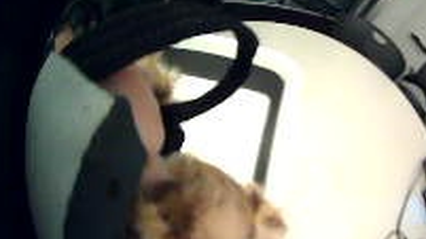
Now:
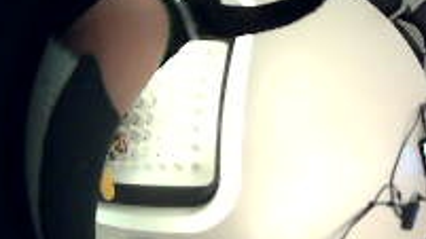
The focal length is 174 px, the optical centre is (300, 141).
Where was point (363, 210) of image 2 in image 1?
out of view
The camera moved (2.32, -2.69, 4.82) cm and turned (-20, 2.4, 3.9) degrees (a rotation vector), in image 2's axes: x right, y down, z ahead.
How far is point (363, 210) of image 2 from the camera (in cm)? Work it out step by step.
In image 1: out of view, so can't triangulate
Estimated depth ≈ 29.7 cm
